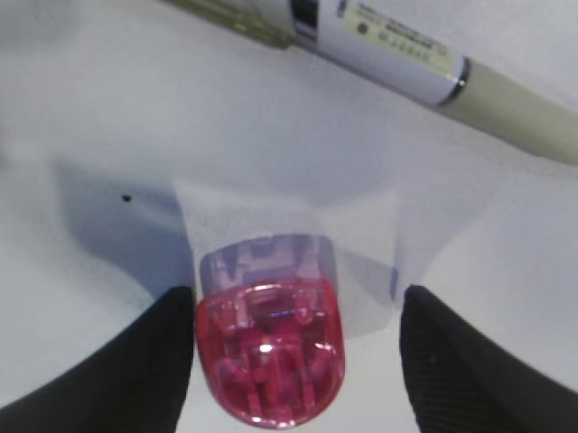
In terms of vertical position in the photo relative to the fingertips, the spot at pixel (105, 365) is further down.
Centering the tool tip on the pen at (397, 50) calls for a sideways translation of 1.9 centimeters right.
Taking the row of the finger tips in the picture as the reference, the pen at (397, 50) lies above it.
